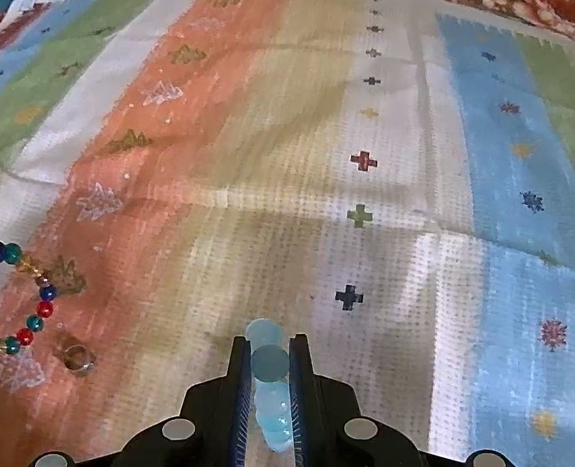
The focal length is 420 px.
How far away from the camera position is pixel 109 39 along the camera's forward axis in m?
0.425

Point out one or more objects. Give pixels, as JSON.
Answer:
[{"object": "pale blue bead bracelet", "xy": [271, 384]}, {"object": "small metal ring", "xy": [78, 357]}]

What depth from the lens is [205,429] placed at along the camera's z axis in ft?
0.245

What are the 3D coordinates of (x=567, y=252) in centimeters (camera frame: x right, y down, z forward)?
(20.9, 1.2, 25.8)

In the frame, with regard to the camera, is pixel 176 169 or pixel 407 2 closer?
pixel 176 169

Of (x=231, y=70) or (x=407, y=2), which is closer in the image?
(x=231, y=70)

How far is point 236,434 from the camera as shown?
2.95 inches

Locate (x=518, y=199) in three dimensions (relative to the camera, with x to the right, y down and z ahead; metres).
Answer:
(0.180, -0.028, 0.287)

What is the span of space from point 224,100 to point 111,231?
0.512 ft

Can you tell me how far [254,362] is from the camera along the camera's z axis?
0.117 metres

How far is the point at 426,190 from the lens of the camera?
28.6cm

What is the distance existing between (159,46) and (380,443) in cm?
44.9

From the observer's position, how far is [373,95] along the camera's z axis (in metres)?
0.354

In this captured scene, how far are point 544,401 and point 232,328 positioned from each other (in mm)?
194

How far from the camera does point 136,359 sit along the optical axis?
8.61 inches

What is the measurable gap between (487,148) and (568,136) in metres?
0.120

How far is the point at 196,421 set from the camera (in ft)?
0.251

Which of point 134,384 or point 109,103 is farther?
point 109,103
